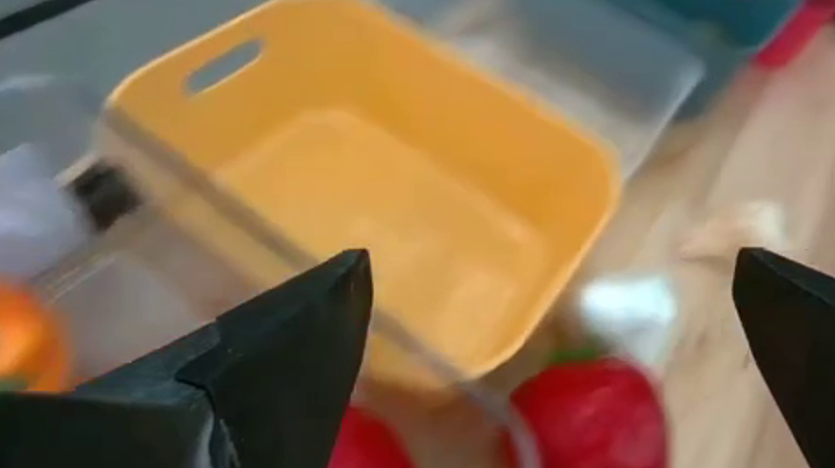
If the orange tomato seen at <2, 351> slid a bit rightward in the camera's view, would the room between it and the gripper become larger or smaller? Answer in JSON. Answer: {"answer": "smaller"}
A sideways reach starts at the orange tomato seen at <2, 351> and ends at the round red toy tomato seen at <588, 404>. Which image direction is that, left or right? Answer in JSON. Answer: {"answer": "right"}
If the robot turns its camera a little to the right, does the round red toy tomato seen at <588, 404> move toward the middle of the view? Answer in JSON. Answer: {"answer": "yes"}
